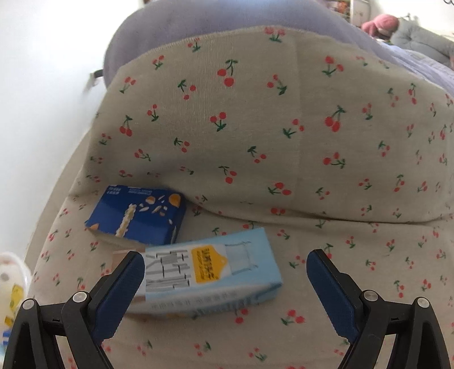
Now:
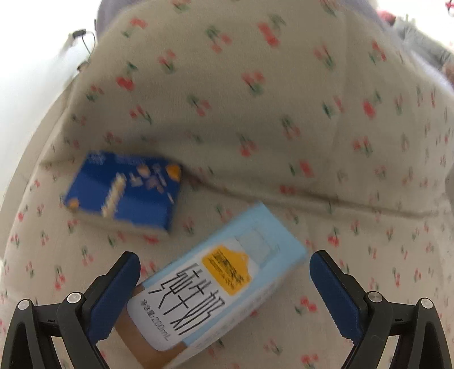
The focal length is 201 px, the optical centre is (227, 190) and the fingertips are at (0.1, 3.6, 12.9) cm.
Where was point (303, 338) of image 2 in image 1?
[288, 348]
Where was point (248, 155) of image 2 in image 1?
[231, 181]
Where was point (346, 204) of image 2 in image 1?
[338, 220]
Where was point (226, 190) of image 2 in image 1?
[221, 214]
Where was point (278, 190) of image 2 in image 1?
[269, 211]
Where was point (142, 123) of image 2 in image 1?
[144, 161]
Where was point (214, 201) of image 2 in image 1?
[211, 224]
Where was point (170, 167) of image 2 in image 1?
[171, 196]
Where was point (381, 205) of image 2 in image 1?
[376, 217]
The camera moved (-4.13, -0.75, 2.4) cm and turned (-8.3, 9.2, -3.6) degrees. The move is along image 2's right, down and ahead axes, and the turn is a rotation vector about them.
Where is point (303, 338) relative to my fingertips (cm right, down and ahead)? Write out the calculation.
Same point in image 1: (288, 348)
Lens distortion: too large to triangulate
Depth ~ 12.5 cm
Right of the camera ~ 6.3 cm
Down from the camera ~ 12.4 cm
From the fingertips = (right, down, depth) - fingertips = (6.3, 12.4, 12.5) - (0.1, 3.6, 12.9) = (6.2, 8.8, -0.4) cm
Between the fingers? no
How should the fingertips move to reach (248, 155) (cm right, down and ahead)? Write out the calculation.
Same point in image 1: (231, 181)
Lens distortion: small
Corrected for the turn = (231, 181) rotated by (8.3, -9.2, 3.6) degrees = (200, 150)
Disparity in x = 200 - 248 = -48 px
Pixels from centre = 200 - 227 = -27 px
Depth = (focal length * move right - pixels from centre * move ahead) / disparity = (201 * (-4.13) - (-27) * 2.4) / (-48) = (-830.13 - (-64.8)) / (-48) = -765.33 / (-48) = 15.9 cm
Right of the camera = (x - centre x) * depth / focal length = (248 - 227) * 15.9 / 201 = 1.7 cm
Down from the camera = (y - centre y) * depth / focal length = (155 - 190) * 15.9 / 201 = -2.8 cm
From the fingertips = (right, down, depth) - fingertips = (1.7, -2.8, 15.9) - (0.1, 3.6, 12.9) = (1.6, -6.4, 3.0) cm
Between the fingers? no
